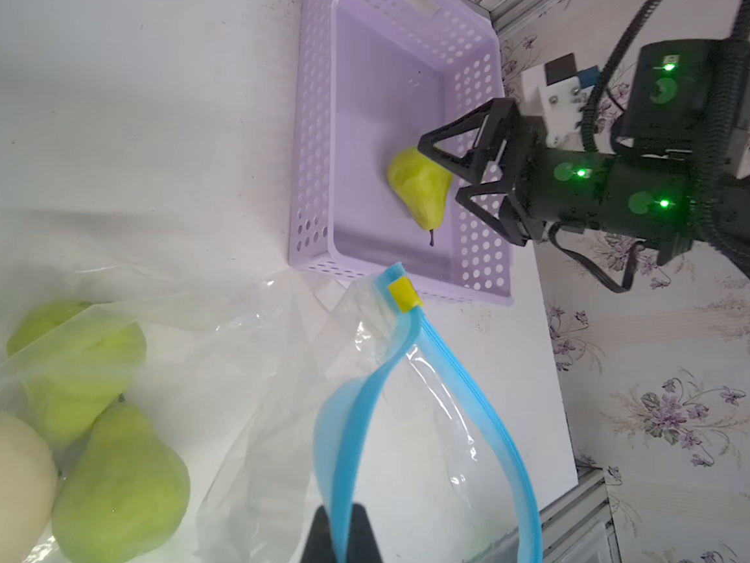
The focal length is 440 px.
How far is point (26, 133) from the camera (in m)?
0.30
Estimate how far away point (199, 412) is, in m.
0.34
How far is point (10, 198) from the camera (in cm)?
29.2
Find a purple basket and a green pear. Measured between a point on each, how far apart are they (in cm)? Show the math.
Purple basket: pixel (399, 55), depth ≈ 56.1 cm
Green pear: pixel (123, 499), depth ≈ 25.1 cm
Gap in the image plane ≈ 43.6 cm
Depth gap = 56.1 - 25.1 = 31.0 cm
Straight-line distance = √(gap in the image plane² + depth gap²) = √(43.6² + 31.0²) = 53.5 cm
